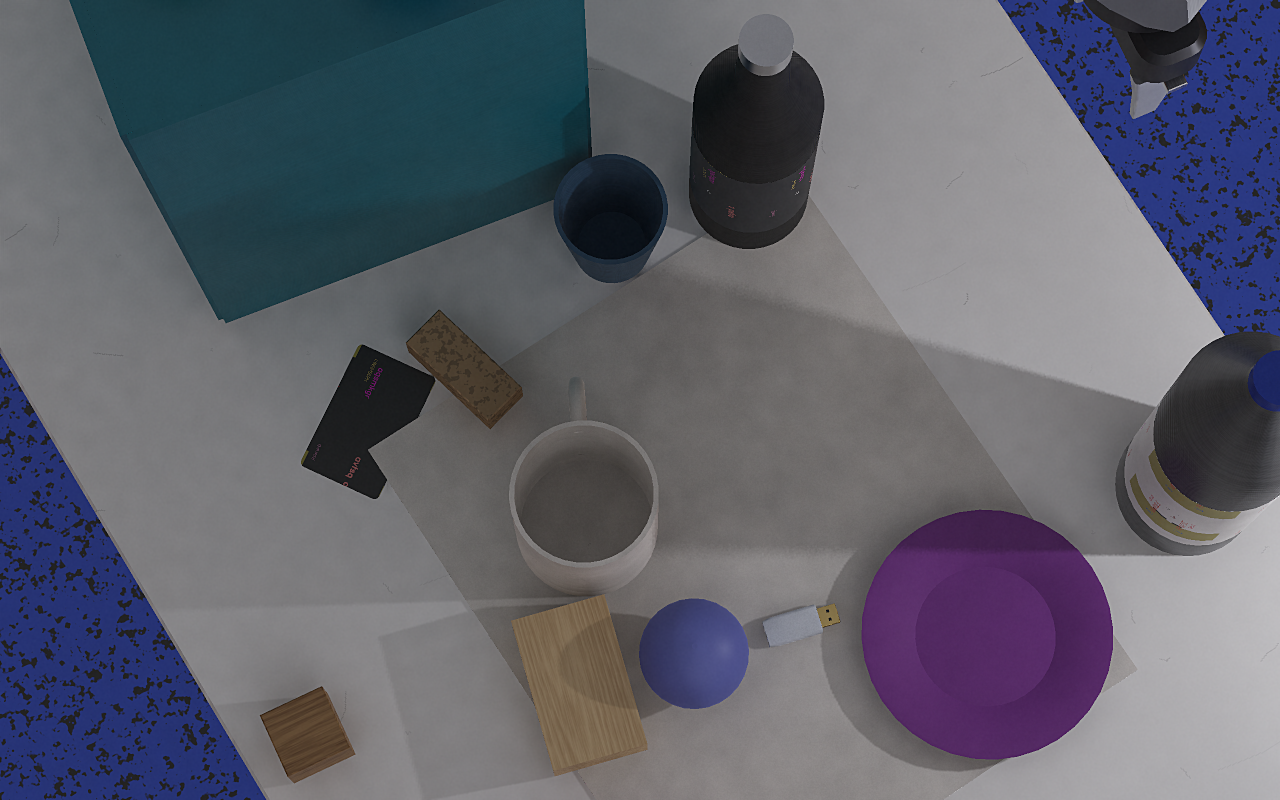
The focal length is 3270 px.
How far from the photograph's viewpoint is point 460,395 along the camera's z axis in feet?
6.64

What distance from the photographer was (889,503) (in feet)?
6.68

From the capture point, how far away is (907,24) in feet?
6.90

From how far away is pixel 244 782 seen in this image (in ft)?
9.05

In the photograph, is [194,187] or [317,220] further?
[317,220]

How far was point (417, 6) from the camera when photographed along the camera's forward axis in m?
1.69

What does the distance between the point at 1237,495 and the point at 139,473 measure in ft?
2.23

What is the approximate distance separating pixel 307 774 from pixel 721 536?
0.961ft

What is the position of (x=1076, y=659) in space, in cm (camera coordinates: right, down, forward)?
(26.7, 15.9, 200.4)

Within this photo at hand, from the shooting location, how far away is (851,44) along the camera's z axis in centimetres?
209.9

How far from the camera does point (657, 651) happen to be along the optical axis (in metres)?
1.96

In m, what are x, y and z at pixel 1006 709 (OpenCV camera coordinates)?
(0.224, 0.189, 2.002)

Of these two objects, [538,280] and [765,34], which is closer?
[765,34]

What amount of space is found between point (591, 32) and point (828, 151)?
17.1cm

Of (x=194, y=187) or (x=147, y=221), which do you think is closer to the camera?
(x=194, y=187)

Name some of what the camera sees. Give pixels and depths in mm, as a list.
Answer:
- block [579, 685]: 1977 mm
- cup [610, 215]: 2071 mm

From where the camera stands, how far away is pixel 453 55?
1.74m

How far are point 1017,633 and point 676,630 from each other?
0.22m
